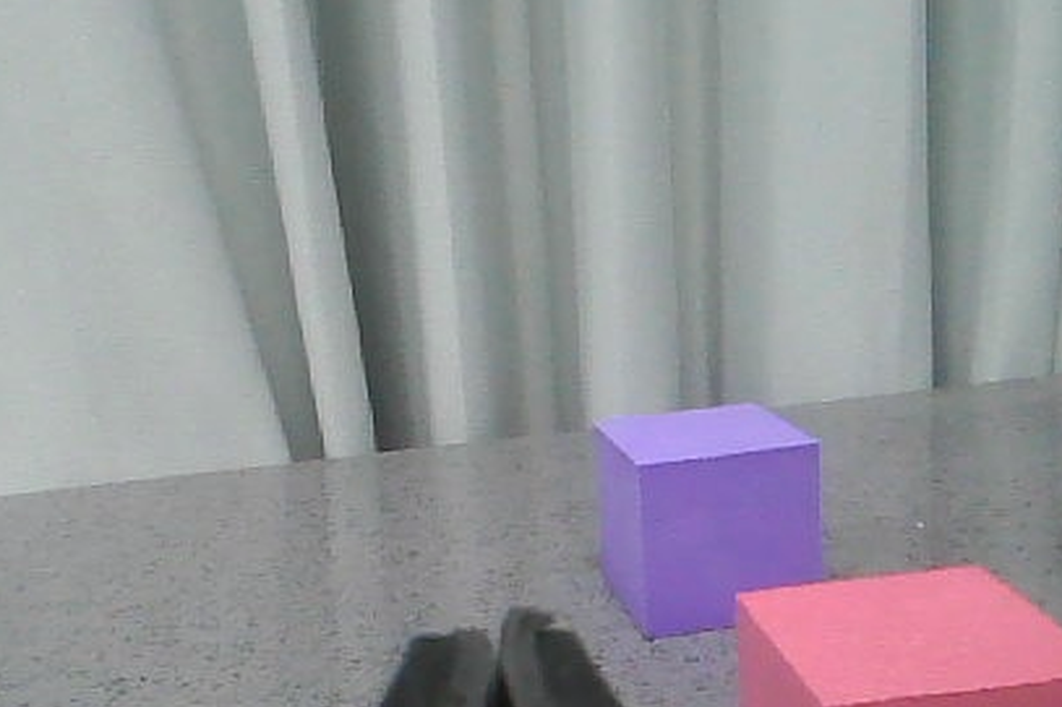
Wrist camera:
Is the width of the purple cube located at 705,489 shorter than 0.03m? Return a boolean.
false
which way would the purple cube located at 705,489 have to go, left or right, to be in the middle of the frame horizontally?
left
